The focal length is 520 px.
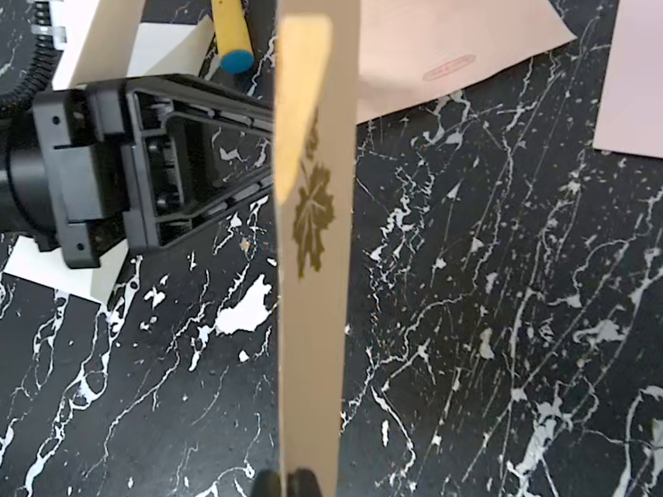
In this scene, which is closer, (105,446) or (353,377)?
(353,377)

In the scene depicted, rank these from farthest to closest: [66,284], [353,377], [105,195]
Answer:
[66,284], [353,377], [105,195]

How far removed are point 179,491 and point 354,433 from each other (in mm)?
106

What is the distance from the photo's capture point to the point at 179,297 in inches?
13.33

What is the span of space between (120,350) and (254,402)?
0.334 feet

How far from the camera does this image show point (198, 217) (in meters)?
0.212

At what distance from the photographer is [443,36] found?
341 mm

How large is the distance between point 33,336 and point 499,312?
0.311 m

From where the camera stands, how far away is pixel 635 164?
0.944ft

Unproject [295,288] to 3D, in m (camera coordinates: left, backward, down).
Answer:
(0.006, -0.084, 0.006)

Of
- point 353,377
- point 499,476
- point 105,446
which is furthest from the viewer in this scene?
point 105,446

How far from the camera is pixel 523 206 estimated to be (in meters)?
0.297

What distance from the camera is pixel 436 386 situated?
0.282 m

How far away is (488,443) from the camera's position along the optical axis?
0.268 meters

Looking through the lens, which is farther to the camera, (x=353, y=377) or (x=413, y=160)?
(x=413, y=160)

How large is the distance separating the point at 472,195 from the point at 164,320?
0.675ft

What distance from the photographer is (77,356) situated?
1.135 feet

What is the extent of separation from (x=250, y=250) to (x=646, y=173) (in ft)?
0.740

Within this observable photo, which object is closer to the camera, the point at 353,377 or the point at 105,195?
the point at 105,195

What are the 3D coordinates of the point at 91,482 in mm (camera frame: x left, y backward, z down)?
(147, -317, 131)

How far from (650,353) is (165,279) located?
274 millimetres

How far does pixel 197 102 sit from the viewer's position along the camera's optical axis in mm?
189

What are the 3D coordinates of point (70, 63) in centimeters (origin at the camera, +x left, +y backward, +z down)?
(10.3, -19.2, -6.8)
